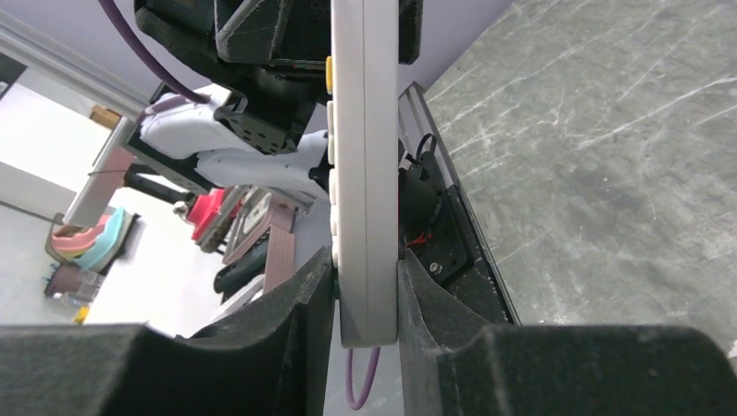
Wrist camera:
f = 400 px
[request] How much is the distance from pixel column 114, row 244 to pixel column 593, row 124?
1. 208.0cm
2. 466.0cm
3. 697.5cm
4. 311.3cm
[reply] 4
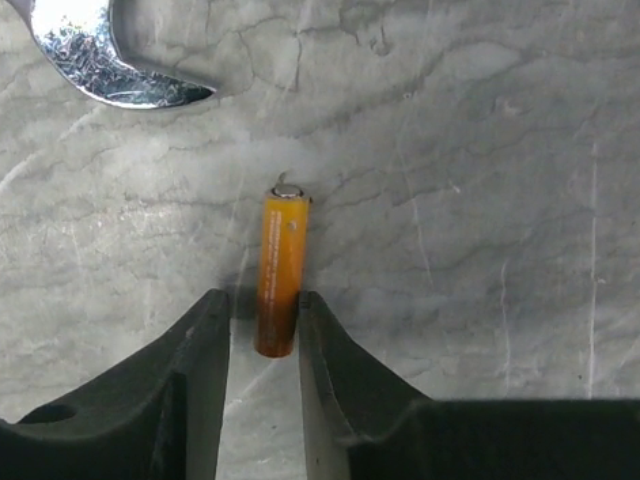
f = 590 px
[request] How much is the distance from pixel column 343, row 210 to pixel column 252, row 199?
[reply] 2.2cm
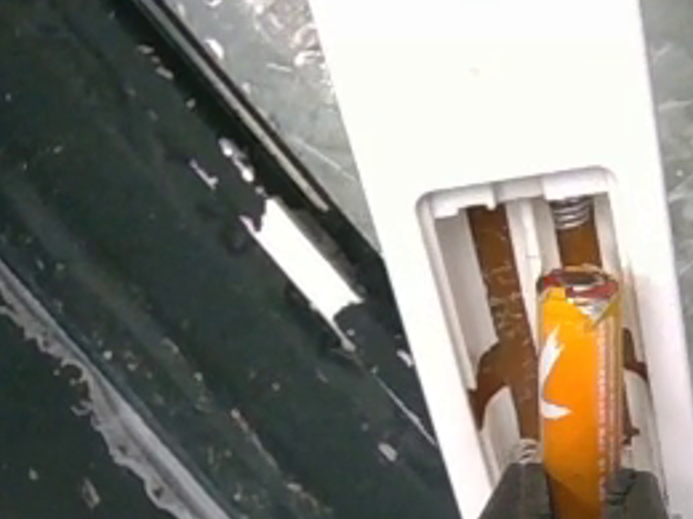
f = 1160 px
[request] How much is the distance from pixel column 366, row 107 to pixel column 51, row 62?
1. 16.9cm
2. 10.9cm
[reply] 1
